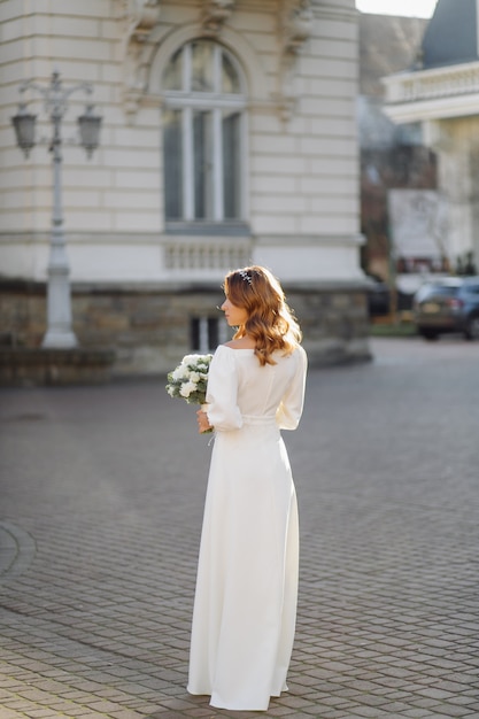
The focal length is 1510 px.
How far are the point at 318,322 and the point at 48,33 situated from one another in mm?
7102

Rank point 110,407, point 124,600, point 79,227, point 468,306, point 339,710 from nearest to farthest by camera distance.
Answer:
point 339,710, point 124,600, point 110,407, point 79,227, point 468,306

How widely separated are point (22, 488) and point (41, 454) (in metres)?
2.63

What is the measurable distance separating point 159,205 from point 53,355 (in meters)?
3.91

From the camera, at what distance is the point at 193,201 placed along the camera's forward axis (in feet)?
87.9

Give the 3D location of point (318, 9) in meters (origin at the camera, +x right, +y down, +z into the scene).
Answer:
(1.42, -6.25, 27.05)

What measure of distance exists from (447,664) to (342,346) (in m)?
21.5

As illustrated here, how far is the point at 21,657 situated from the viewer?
698 cm

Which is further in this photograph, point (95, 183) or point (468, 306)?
point (468, 306)

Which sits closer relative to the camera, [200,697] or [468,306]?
[200,697]

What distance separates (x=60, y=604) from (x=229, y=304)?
2.68 meters

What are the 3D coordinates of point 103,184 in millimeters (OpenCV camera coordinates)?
(-2259, -2919, 25203)

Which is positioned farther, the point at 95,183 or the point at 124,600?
the point at 95,183

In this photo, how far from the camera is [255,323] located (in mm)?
6137

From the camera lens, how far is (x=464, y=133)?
50531 mm

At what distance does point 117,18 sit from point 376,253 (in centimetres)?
3925

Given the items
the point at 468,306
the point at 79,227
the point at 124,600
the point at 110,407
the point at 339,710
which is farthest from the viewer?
the point at 468,306

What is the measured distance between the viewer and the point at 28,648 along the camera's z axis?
7.18 metres

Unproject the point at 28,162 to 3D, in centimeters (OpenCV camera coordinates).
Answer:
(-348, -325, 2494)

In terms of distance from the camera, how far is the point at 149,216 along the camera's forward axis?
84.3 ft

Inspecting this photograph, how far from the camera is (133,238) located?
1003 inches

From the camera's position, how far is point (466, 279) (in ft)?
136

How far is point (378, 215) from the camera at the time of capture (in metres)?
63.5
